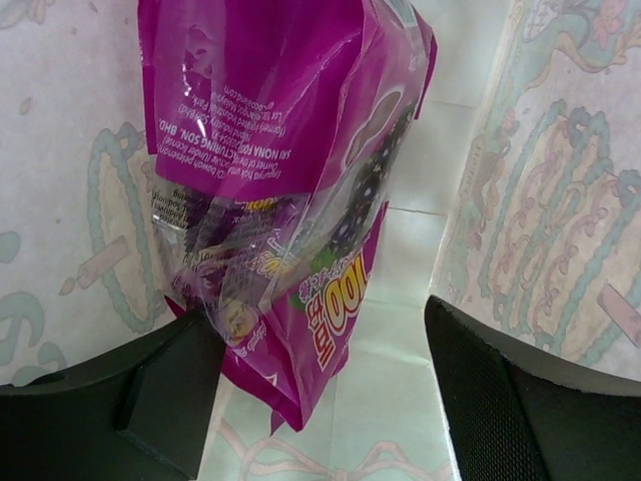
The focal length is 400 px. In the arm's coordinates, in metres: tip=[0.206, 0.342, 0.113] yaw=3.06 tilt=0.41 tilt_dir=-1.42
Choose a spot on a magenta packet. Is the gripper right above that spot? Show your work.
Magenta packet: at (283, 102)
Spot straight below the gripper: (331, 258)
Offset right in the image ≈ -0.007 m
Offset up in the image ≈ 0.072 m
Image right, in the arm's axes = (cos(yaw), sin(yaw)) = (cos(3.06), sin(3.06)) = (-0.997, 0.082)
Image up, in the arm's axes = (-sin(yaw), cos(yaw)) = (-0.082, -0.997)
Move = offset right · image right + offset up · image up = -0.007 · (-0.997, 0.082) + 0.072 · (-0.082, -0.997) = (0.001, -0.072) m
Goal = tip + move = (0.206, 0.342) + (0.001, -0.072) = (0.207, 0.270) m
Length of the move = √(0.001² + (-0.072)²) = 0.072 m
Lined up (within 0.02 m)? 0.072 ≥ 0.02, so no
